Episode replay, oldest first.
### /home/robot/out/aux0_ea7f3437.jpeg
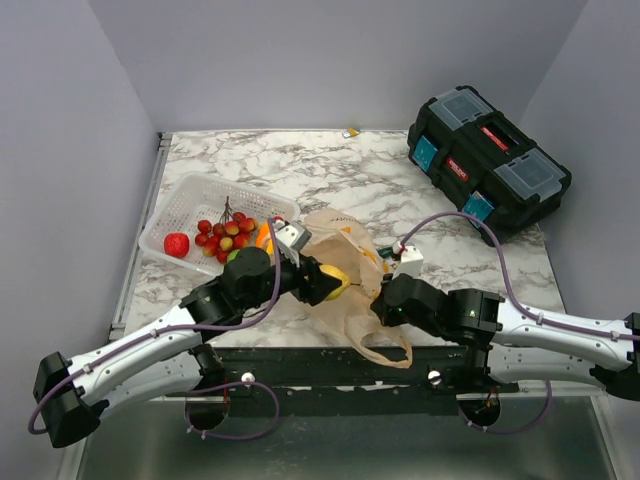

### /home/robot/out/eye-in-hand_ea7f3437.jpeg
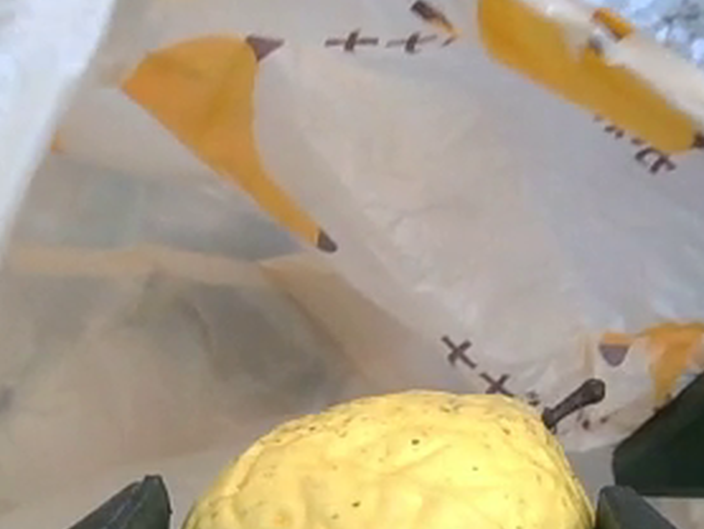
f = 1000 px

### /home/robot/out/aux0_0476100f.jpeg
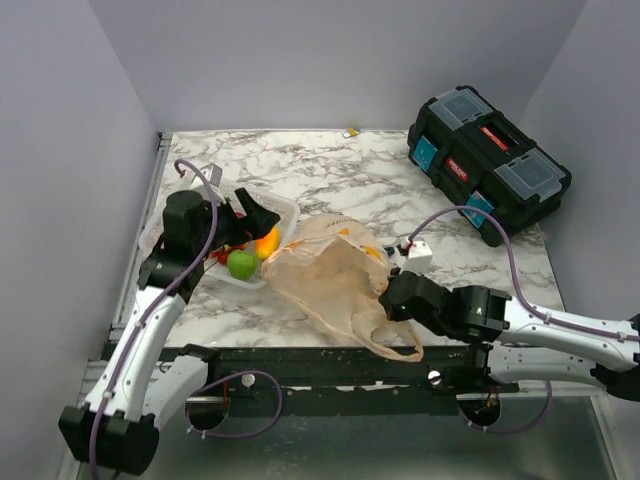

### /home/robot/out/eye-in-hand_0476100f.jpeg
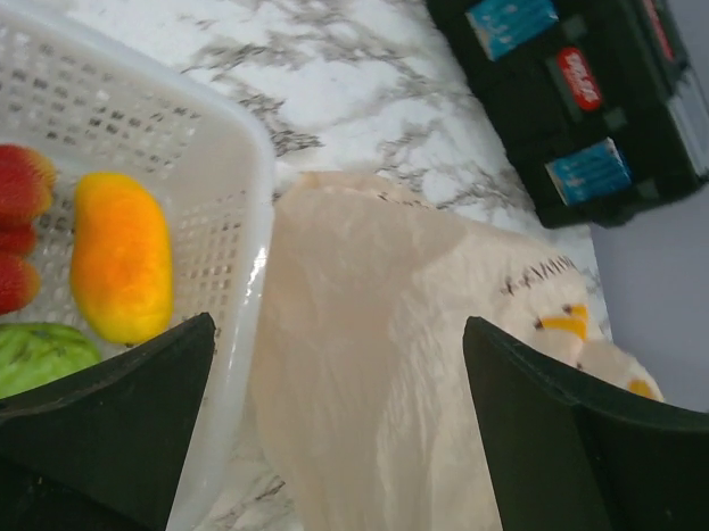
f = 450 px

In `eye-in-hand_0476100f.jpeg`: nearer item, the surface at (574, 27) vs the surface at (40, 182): surface at (40, 182)
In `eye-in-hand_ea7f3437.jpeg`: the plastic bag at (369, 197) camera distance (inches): 8.8
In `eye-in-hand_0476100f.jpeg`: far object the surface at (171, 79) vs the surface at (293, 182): surface at (293, 182)
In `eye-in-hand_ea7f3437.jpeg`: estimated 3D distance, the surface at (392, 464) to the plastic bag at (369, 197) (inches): 4.1
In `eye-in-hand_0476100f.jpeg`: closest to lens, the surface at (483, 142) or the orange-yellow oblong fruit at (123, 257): orange-yellow oblong fruit at (123, 257)
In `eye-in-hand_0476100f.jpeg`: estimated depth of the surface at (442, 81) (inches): 23.6
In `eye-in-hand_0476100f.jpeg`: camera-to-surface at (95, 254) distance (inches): 10.8
